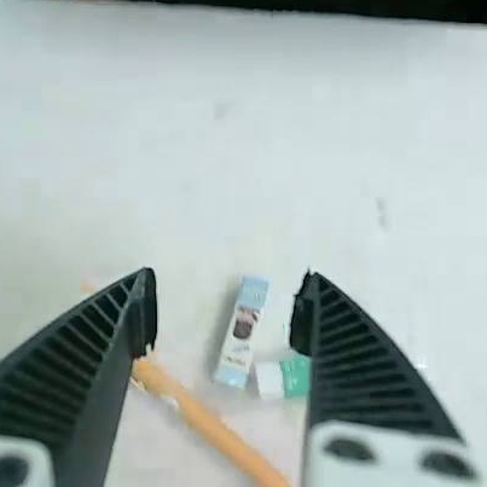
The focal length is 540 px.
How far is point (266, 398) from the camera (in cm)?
29.3
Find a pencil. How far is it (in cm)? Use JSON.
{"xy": [207, 425], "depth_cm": 28.4}
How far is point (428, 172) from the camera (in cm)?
35.7
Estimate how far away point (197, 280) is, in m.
0.335
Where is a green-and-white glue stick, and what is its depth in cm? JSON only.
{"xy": [276, 376], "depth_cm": 29.5}
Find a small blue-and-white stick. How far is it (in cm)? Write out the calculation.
Pixel: (243, 343)
Edge pixels: (228, 384), (258, 278)
Apparent span = √((258 - 228)² + (384 - 278)²) = 110 px
True span ≈ 6.2 cm
Depth = focal length × true span / apparent span = 540 × 6.2 / 110 = 30.4 cm
